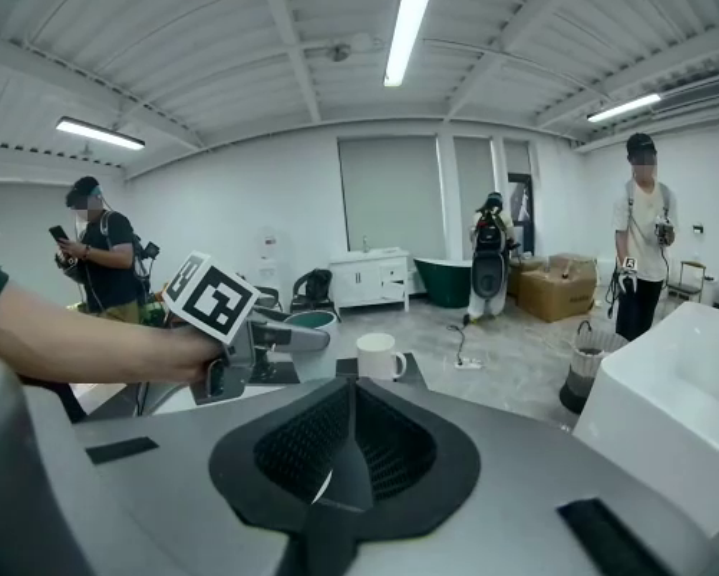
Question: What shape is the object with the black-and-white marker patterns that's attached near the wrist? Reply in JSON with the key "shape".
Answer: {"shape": "cube"}

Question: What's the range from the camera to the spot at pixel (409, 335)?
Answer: I'd estimate 7.3 ft.

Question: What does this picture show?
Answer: It shows a fisheye view of a white room where an arm wearing a device reaches near a white mug while three other people stand in the background.

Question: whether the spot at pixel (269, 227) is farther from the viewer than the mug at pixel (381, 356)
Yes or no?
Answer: yes

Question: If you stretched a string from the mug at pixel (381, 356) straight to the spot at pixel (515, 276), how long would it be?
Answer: It comes to 10.2 ft.

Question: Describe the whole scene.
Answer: A wide-angle view shows a bright white room with fluorescent ceiling lights, where an arm with a device and a marker block on it reaches in from the left near a white mug. Three people wearing backpacks or straps stand around the room, and one of them is looking at a phone. There are also a white cabinet, a dark green bathtub, cardboard boxes and a tall basket, with a large white tub-like object on the right.

